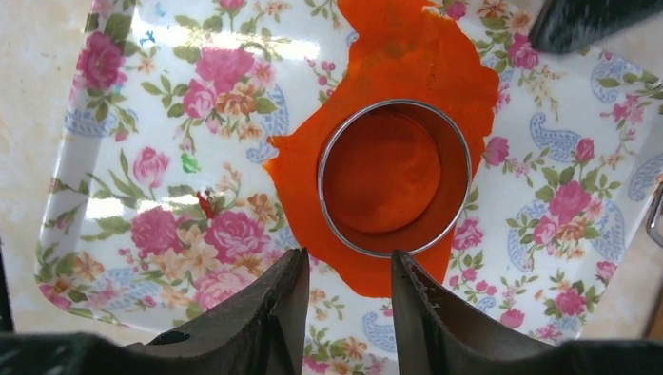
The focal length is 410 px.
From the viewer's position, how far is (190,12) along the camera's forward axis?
196 mm

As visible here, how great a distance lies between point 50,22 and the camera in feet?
0.64

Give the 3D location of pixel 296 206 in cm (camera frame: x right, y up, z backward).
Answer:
(-1.8, -1.0, -21.5)

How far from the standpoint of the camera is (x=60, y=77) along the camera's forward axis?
0.656 ft

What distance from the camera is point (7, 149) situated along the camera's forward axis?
205mm

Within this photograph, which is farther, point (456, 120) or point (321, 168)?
point (456, 120)

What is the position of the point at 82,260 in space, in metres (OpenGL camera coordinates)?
(-0.127, -0.038, -0.215)

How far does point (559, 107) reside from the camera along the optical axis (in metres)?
0.22

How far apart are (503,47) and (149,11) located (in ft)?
0.56

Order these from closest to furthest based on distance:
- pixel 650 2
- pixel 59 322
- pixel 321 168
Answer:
pixel 650 2 < pixel 321 168 < pixel 59 322

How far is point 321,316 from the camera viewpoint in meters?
0.23

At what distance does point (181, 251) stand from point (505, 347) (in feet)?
0.61

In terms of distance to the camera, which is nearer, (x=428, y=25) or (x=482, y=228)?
(x=428, y=25)

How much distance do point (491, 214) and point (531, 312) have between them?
7.4 centimetres

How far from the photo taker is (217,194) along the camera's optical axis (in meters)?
0.21

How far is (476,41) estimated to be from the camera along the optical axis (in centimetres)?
20.9

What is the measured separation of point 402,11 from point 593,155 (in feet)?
0.45

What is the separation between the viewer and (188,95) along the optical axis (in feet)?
0.67

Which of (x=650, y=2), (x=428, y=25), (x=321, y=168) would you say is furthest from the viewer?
(x=428, y=25)

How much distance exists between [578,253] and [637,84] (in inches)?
4.00

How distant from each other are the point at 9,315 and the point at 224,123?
0.502 ft

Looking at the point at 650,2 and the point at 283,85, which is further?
the point at 283,85

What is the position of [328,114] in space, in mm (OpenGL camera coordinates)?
(-1, 36, -208)
